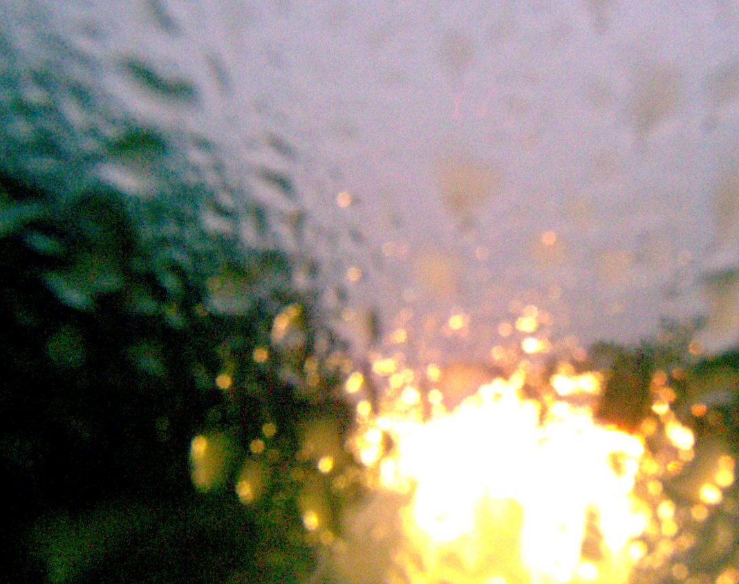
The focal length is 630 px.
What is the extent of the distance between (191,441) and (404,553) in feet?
30.1

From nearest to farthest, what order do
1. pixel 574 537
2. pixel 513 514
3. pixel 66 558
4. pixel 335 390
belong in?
pixel 574 537 < pixel 66 558 < pixel 513 514 < pixel 335 390

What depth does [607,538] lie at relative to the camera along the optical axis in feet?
27.0

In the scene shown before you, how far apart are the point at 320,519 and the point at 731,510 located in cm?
738

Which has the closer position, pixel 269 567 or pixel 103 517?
pixel 269 567

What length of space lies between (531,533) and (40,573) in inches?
271

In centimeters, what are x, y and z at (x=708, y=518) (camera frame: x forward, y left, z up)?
(939, -564, -368)

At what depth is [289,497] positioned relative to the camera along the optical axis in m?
15.7

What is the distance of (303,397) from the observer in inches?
1381

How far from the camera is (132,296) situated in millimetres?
14963

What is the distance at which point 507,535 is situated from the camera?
869 centimetres

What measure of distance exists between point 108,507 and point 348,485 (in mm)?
6007

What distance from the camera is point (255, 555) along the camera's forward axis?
8.06 meters

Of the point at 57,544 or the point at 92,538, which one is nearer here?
the point at 57,544

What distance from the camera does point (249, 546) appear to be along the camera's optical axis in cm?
887

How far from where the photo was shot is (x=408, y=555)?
7121 mm

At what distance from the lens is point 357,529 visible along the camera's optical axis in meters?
9.41

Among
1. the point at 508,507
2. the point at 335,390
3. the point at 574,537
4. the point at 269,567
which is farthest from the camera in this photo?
the point at 335,390

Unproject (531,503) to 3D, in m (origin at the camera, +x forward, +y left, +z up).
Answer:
(11.69, -3.18, -4.11)

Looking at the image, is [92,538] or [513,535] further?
[92,538]

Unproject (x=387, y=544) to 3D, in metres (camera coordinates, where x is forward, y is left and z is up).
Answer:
(8.07, -0.21, -3.36)

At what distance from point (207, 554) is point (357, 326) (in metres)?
42.0

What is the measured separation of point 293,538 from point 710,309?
5238cm
